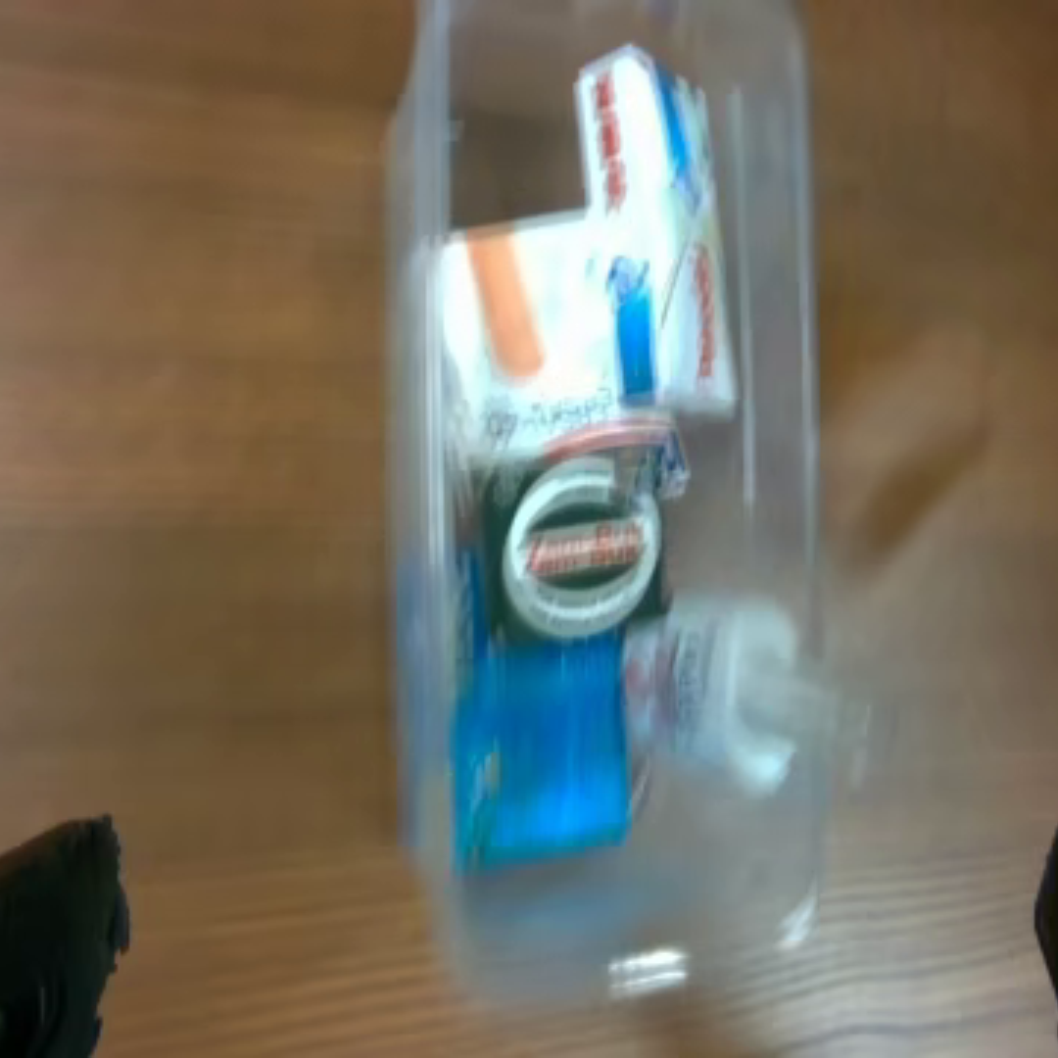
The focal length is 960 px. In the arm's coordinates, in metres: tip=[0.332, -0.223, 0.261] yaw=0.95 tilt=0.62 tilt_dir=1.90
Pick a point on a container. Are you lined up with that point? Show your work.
Container: pixel (621, 921)
Where the gripper would land if it went straight down: (289, 646)
Gap right in the image ≈ 0.135 m
Gap up in the image ≈ -0.117 m
Image right, in the arm's axes = (cos(yaw), sin(yaw)) = (cos(0.95), sin(0.95)) = (0.582, 0.813)
Image up, in the arm's axes = (-sin(yaw), cos(yaw)) = (-0.813, 0.582)
Move = gap right × image right + gap up × image up = 0.135 × (0.582, 0.813) + (-0.117) × (-0.813, 0.582) = (0.174, 0.042) m
Target = tip + move = (0.332, -0.223) + (0.174, 0.042) = (0.506, -0.181) m
Length of the move = √(0.174² + 0.042²) = 0.179 m
Lined up (within 0.02 m)? 0.179 ≥ 0.02, so no
